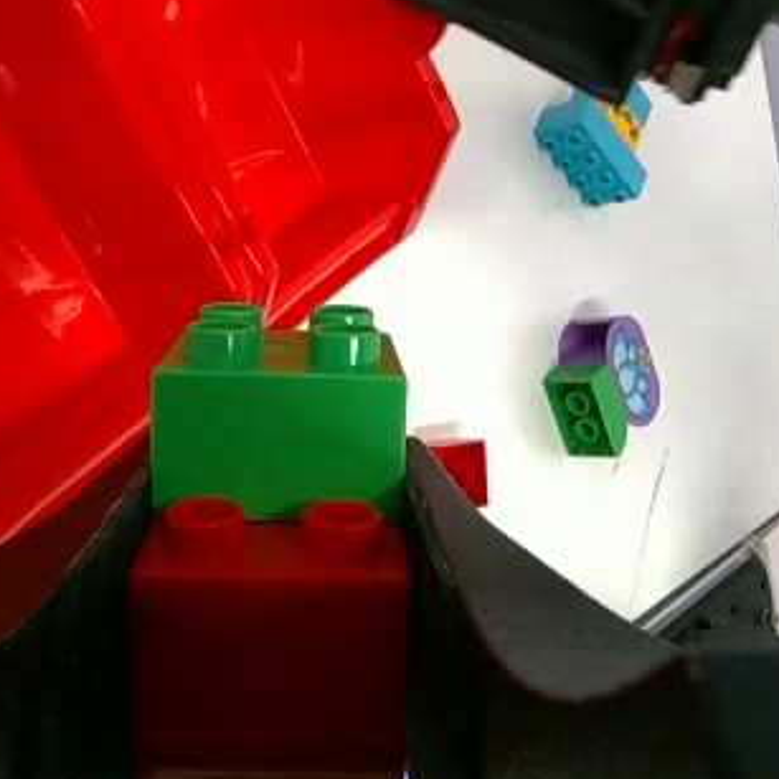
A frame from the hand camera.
- How wide does the hand have to open to take the green lego near (270,419)?
- 1.2 in
- Tell me the distance from the viewpoint to the light blue lego near (574,133).
- 20.7 in
- How far are the green lego near (270,419) and the red lego near (270,628) from each other?
- 1.0 in
